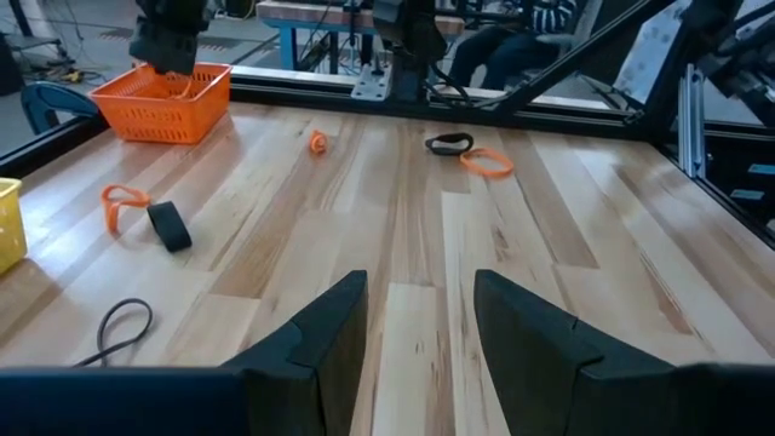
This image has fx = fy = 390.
**Compared with the jaws, is the orange basket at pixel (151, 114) on the left or the right? Answer in a sentence.**
In this image, the orange basket sits on the gripper's left.

**How far forward must the end effector still travel before its fingertips draw even with the orange basket, in mm? Answer in a sentence.**
The forward distance from the fingertips along the gripper's pointing direction to the orange basket is 343 millimeters.

